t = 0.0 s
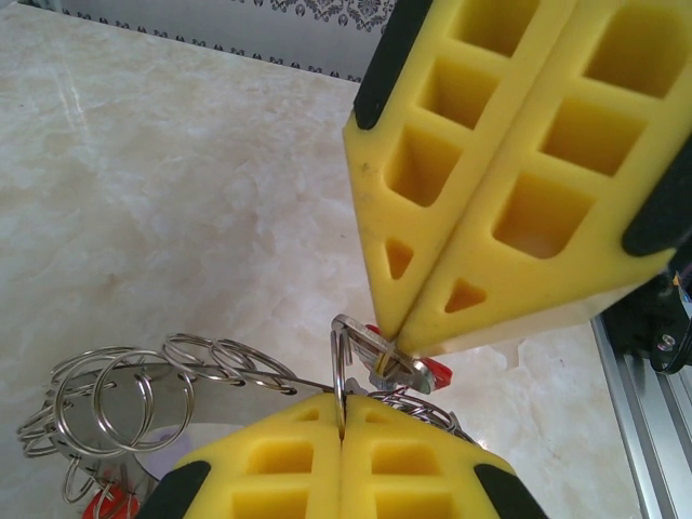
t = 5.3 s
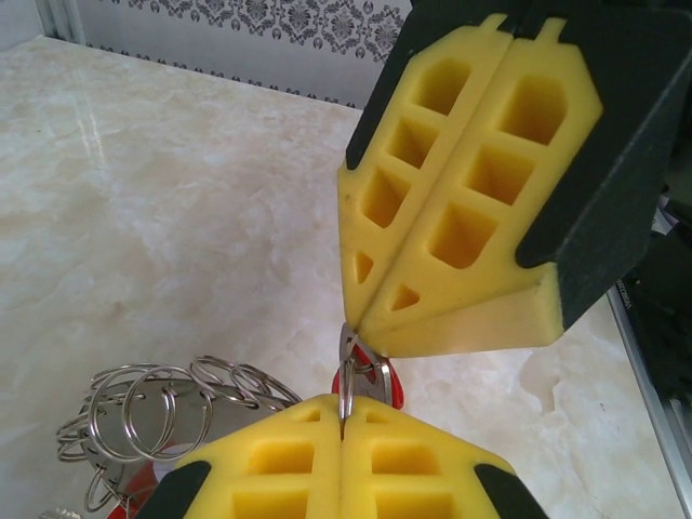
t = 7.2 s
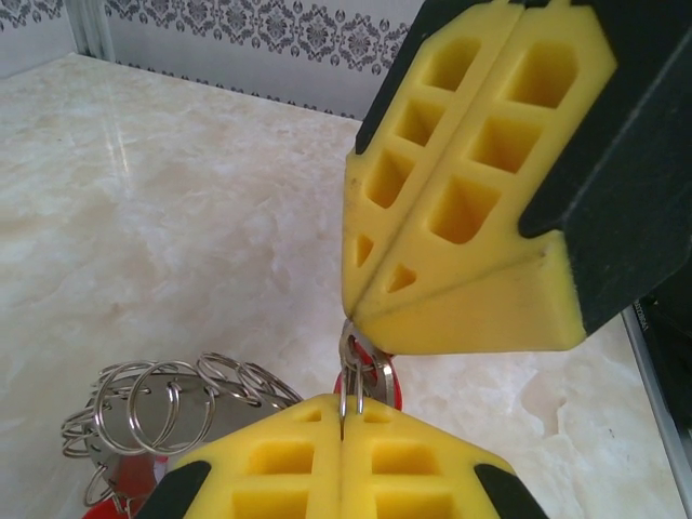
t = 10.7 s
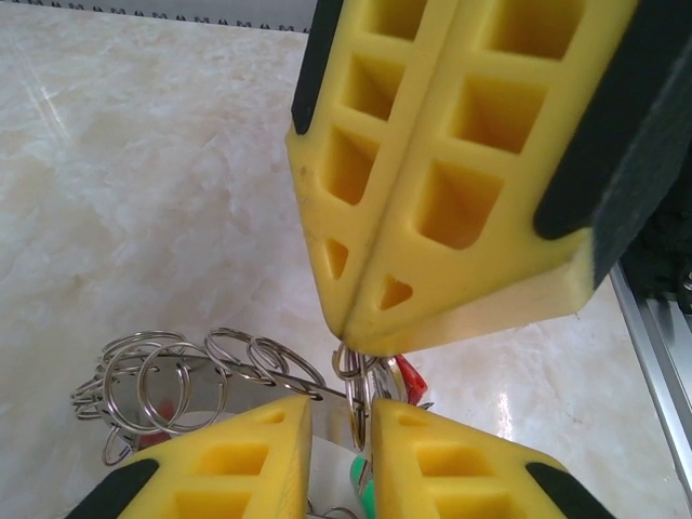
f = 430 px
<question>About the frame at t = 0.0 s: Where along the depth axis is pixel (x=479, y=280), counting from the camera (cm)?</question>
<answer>about 6.2 centimeters</answer>
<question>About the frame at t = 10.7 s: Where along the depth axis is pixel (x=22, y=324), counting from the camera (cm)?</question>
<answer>about 25.4 centimeters</answer>
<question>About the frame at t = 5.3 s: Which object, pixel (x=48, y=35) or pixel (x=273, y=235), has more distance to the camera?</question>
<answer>pixel (x=48, y=35)</answer>
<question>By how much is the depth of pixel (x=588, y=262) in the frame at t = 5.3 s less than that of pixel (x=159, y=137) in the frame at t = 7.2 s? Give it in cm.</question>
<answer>38.6 centimeters</answer>
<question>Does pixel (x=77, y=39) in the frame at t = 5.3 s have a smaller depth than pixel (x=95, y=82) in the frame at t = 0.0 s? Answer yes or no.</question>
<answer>no</answer>
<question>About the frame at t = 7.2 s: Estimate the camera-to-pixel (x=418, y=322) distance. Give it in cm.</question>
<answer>about 7.4 centimeters</answer>
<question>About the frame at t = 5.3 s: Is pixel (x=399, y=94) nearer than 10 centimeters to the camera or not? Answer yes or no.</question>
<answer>yes</answer>
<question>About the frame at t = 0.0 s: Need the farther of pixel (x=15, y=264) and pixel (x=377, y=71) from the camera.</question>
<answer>pixel (x=15, y=264)</answer>
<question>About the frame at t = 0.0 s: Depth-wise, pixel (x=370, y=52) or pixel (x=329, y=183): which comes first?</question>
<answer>pixel (x=329, y=183)</answer>
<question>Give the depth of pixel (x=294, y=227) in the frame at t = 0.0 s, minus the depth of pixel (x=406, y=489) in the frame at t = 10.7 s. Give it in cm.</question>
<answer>30.0 centimeters</answer>
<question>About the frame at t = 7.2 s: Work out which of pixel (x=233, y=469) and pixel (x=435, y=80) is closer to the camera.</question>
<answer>pixel (x=233, y=469)</answer>
